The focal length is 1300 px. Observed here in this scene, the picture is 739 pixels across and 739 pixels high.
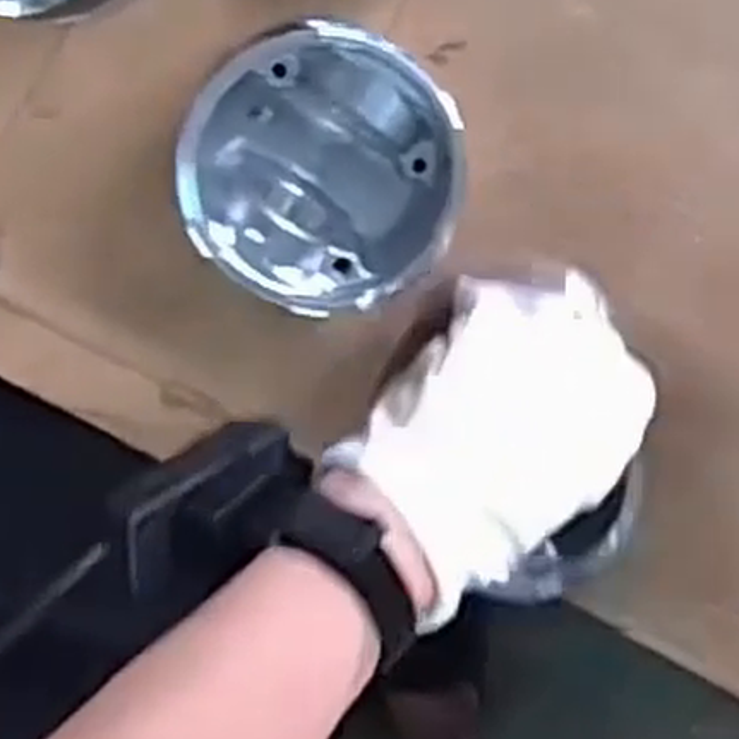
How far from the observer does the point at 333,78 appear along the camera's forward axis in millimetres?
513

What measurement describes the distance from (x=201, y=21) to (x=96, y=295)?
139 millimetres

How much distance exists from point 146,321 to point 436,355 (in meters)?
0.216

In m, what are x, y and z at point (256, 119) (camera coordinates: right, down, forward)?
(-0.049, -0.109, 0.561)

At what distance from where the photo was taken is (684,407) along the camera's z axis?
65.7 cm

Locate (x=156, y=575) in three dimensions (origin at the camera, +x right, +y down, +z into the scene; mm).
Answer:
(-69, 67, 443)

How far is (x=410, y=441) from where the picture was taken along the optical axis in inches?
17.93

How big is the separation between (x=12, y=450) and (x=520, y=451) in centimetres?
30.7

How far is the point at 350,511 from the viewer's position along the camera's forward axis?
421mm

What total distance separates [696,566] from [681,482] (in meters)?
0.044

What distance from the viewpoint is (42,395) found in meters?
0.647

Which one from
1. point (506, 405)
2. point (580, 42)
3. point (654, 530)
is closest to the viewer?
point (506, 405)

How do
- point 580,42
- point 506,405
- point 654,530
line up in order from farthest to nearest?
1. point 654,530
2. point 580,42
3. point 506,405

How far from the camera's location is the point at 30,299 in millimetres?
627

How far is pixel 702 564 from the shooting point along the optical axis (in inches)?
26.39

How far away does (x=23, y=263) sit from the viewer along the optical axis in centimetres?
61.6

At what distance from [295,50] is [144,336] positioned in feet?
0.586

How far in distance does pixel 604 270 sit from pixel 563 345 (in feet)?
0.544

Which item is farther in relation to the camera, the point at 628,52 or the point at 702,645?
the point at 702,645

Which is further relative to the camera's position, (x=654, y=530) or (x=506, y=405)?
(x=654, y=530)

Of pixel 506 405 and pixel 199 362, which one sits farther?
pixel 199 362

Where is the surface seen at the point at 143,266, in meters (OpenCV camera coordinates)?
(-0.107, -0.049, 0.624)

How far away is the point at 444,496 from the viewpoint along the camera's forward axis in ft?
1.493
